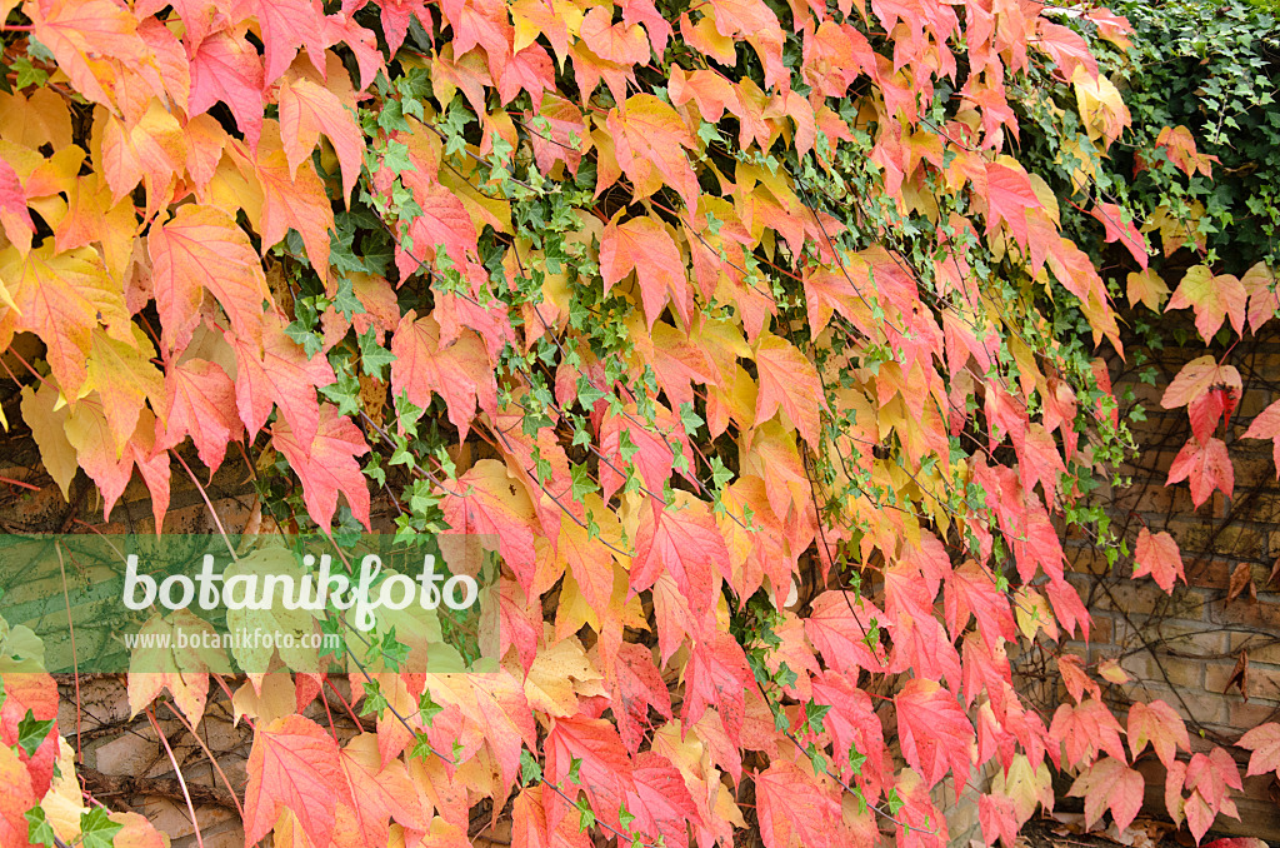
1. Find the distance between the red leaf @ x=209, y=269 and the camera. Answer in a sentence.
The depth is 3.3 ft.
2. depth of the yellow leaf @ x=123, y=379
Tell me briefly.
Close to 3.3 ft.
3. Looking at this photo, what's the depth of the surface at x=520, y=10? Tell me briefly.
About 4.0 ft.
